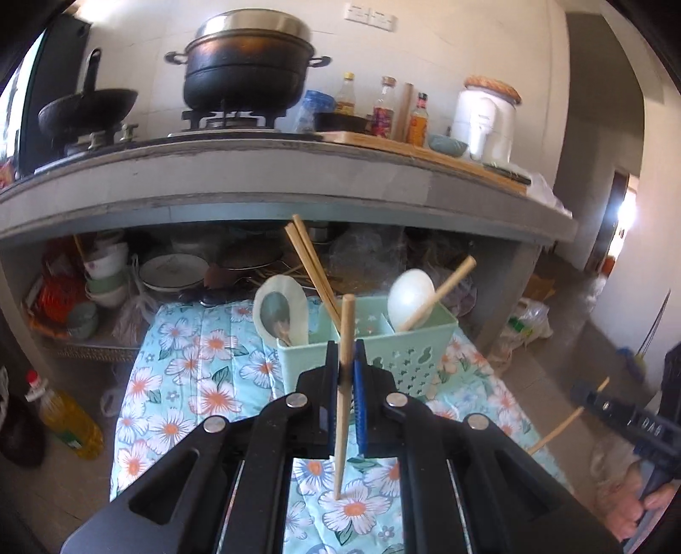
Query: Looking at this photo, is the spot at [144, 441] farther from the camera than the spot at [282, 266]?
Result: no
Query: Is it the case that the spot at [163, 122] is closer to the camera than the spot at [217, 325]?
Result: no
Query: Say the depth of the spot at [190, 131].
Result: 35.0 cm
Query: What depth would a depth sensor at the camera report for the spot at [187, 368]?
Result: 30.7 cm
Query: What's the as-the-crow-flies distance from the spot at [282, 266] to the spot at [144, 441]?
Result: 48.7 cm
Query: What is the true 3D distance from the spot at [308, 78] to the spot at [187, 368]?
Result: 84.9 cm
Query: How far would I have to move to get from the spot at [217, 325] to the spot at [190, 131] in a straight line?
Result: 34.9 cm
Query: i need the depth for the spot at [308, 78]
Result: 63.4 cm
